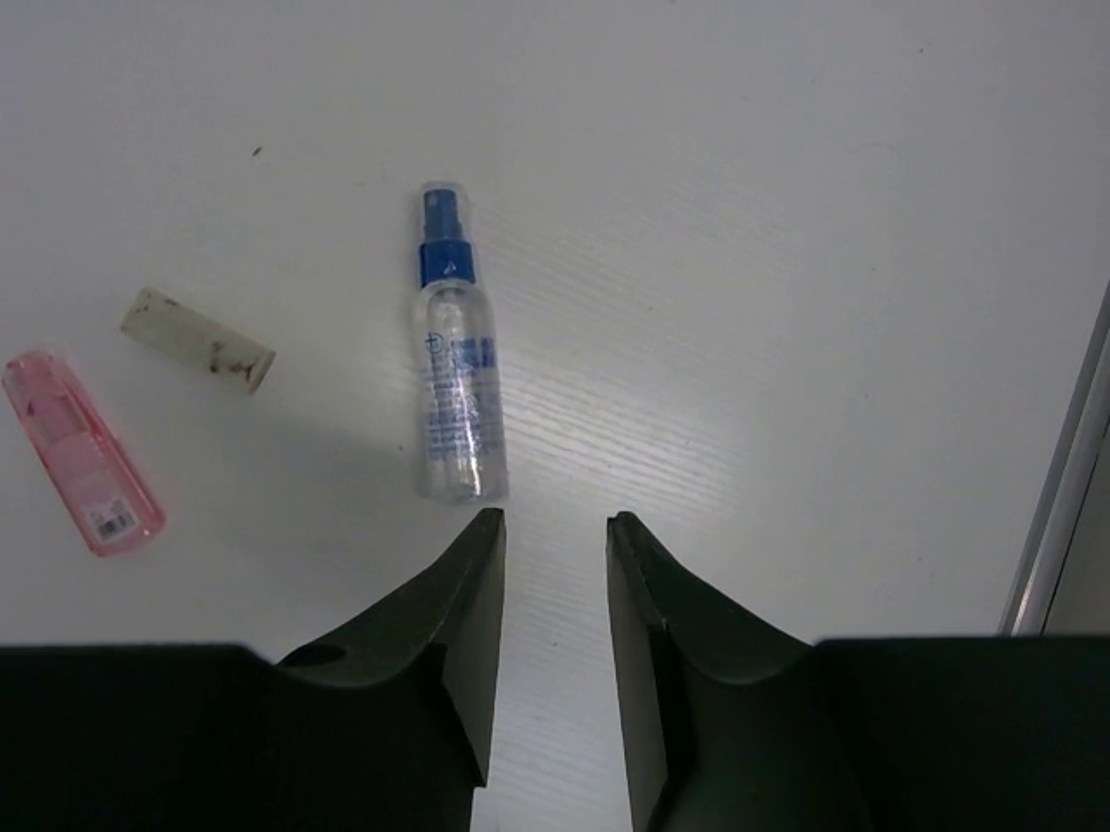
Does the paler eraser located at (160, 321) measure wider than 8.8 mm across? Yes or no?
yes
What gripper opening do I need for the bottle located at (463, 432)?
about 31 mm
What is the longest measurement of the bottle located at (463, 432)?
about 127 mm
